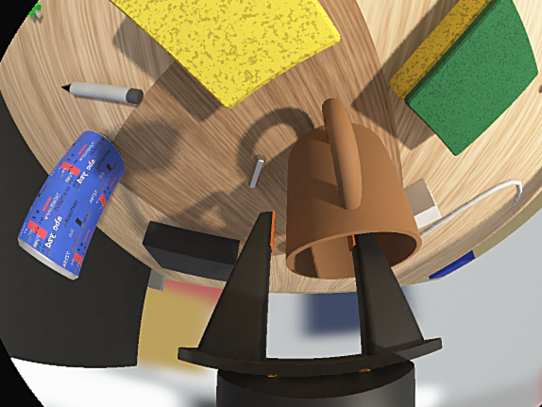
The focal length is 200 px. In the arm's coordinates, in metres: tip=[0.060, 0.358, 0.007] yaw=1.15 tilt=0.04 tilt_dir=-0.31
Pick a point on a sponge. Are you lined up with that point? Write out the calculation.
Sponge: pixel (228, 25)
Going straight down, the gripper lands at: (307, 154)
Gap right in the picture ≈ -0.034 m
Gap up in the picture ≈ 0.094 m
Picture right, in the arm's axes = (cos(yaw), sin(yaw)) = (cos(1.15), sin(1.15)) = (0.408, 0.913)
Picture up, in the arm's axes = (-sin(yaw), cos(yaw)) = (-0.913, 0.408)
Move = gap right × picture right + gap up × picture up = -0.034 × (0.408, 0.913) + 0.094 × (-0.913, 0.408) = (-0.100, 0.007) m
Target = tip + move = (0.060, 0.358) + (-0.100, 0.007) = (-0.040, 0.365) m
Length of the move = √((-0.100)² + 0.007²) = 0.100 m
Lined up (within 0.02 m)? 0.100 ≥ 0.02, so no
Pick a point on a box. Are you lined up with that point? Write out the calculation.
Box: pixel (191, 251)
Going straight down, the gripper lands at: (307, 154)
Gap right in the picture ≈ -0.145 m
Gap up in the picture ≈ -0.136 m
Picture right, in the arm's axes = (cos(yaw), sin(yaw)) = (cos(1.15), sin(1.15)) = (0.408, 0.913)
Picture up, in the arm's axes = (-sin(yaw), cos(yaw)) = (-0.913, 0.408)
Move = gap right × picture right + gap up × picture up = -0.145 × (0.408, 0.913) + (-0.136) × (-0.913, 0.408) = (0.065, -0.188) m
Target = tip + move = (0.060, 0.358) + (0.065, -0.188) = (0.125, 0.170) m
Length of the move = √(0.065² + (-0.188)²) = 0.199 m
Lined up (within 0.02 m)? 0.199 ≥ 0.02, so no
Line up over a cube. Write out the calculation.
Cube: pixel (422, 203)
Going straight down, the gripper lands at: (307, 154)
Gap right in the picture ≈ 0.110 m
Gap up in the picture ≈ -0.033 m
Picture right, in the arm's axes = (cos(yaw), sin(yaw)) = (cos(1.15), sin(1.15)) = (0.408, 0.913)
Picture up, in the arm's axes = (-sin(yaw), cos(yaw)) = (-0.913, 0.408)
Move = gap right × picture right + gap up × picture up = 0.110 × (0.408, 0.913) + (-0.033) × (-0.913, 0.408) = (0.075, 0.087) m
Target = tip + move = (0.060, 0.358) + (0.075, 0.087) = (0.135, 0.445) m
Length of the move = √(0.075² + 0.087²) = 0.115 m
Lined up already (within 0.02 m)? 0.115 ≥ 0.02, so no
